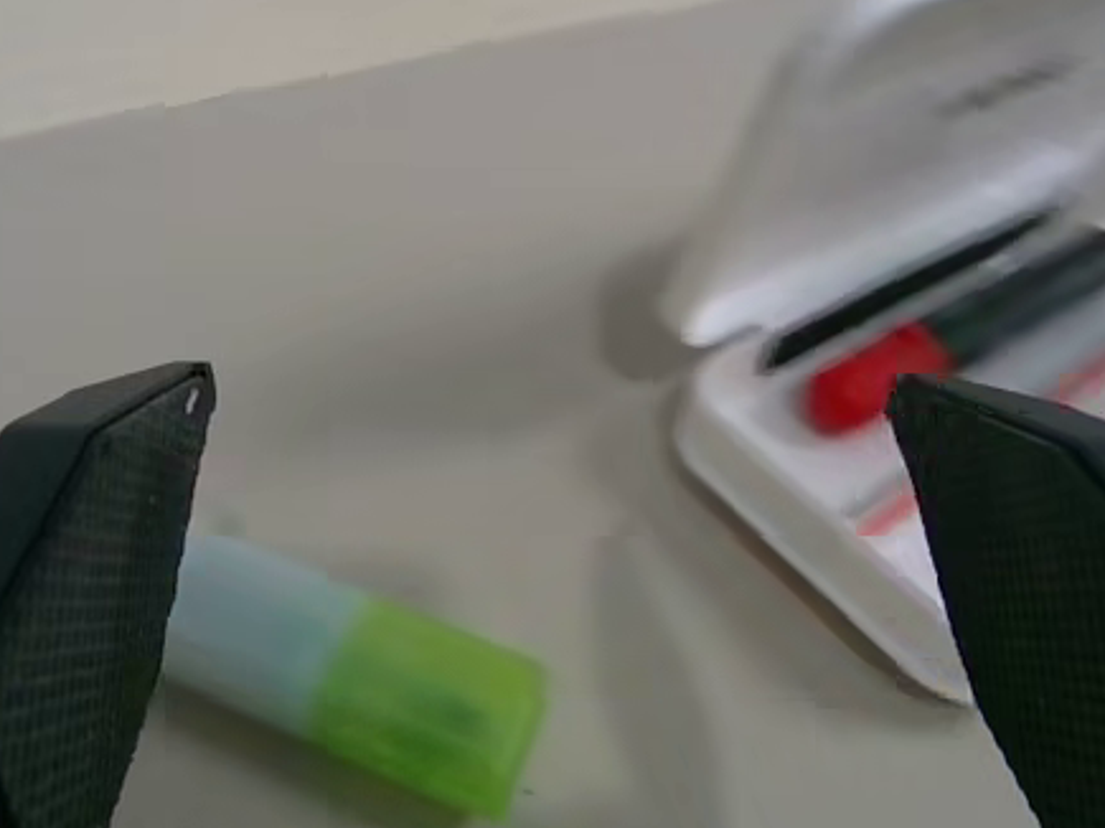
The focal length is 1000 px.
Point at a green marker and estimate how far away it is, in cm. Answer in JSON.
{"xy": [351, 666], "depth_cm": 15.0}
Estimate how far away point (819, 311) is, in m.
0.232
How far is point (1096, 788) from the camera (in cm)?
6.9
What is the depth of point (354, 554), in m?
0.176
